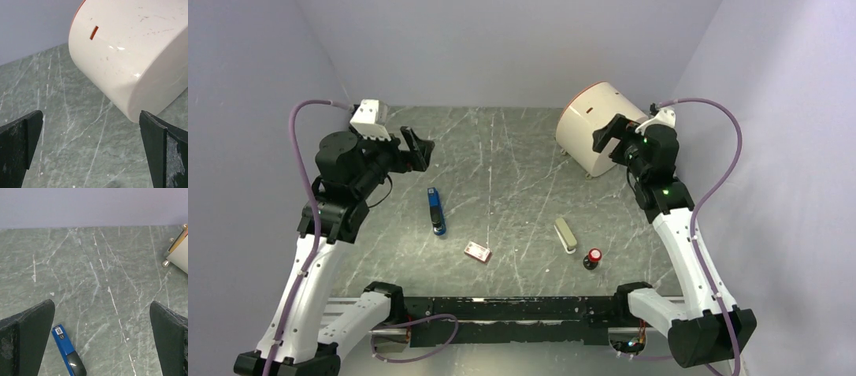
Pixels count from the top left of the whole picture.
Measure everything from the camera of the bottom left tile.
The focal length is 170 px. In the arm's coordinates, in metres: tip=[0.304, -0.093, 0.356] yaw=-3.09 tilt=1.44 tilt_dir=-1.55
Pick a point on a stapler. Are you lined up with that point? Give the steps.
Stapler: pixel (66, 345)
Where the gripper would land if lowered straight down: (76, 354)
Offset right in the picture ≈ -0.023 m
Offset up in the picture ≈ 0.020 m
Picture right, in the arm's axes = (cos(yaw), sin(yaw)) = (cos(-3.09), sin(-3.09)) = (-0.999, -0.052)
Picture up, in the arm's axes = (-sin(yaw), cos(yaw)) = (0.052, -0.999)
Move = offset right × picture right + offset up × picture up = -0.023 × (-0.999, -0.052) + 0.020 × (0.052, -0.999) = (0.024, -0.019) m
New position = tip + move = (0.304, -0.093) + (0.024, -0.019) = (0.328, -0.112) m
Length of the move = √(0.024² + (-0.019)²) = 0.031 m
Lined up (within 0.02 m)? 0.031 ≥ 0.02, so no
